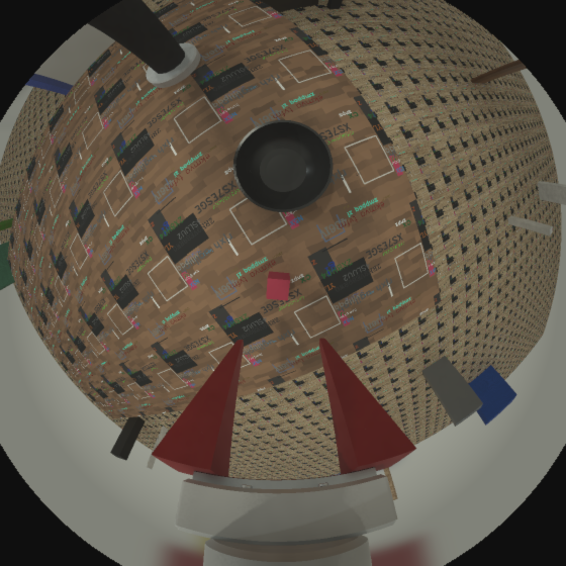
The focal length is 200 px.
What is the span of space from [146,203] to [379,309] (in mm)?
402

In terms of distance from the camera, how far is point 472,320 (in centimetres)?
134.8

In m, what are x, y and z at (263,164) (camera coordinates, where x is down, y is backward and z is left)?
(-0.149, -0.223, 0.025)

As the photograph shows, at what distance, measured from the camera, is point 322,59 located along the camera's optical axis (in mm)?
158

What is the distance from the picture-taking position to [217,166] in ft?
0.740

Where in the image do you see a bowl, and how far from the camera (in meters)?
(283, 166), 0.224 meters

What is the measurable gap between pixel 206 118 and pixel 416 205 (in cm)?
32.5

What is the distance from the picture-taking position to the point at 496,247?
1.075m

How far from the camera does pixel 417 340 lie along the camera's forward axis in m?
1.390

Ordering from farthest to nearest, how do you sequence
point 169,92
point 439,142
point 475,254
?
point 475,254 > point 439,142 > point 169,92

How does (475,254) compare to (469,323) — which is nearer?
(475,254)

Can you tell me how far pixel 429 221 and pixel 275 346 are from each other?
1.312 meters

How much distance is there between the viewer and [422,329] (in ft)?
4.440

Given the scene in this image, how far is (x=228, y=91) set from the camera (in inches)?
7.18

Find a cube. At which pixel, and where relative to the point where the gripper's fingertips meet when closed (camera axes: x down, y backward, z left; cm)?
(278, 286), offset (-4.5, -9.2, 0.4)

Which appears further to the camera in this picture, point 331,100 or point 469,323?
point 469,323

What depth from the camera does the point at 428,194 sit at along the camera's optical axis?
0.982 meters

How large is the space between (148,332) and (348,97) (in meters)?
0.514

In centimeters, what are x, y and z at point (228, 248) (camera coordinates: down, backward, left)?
(-4.8, -26.7, 7.4)
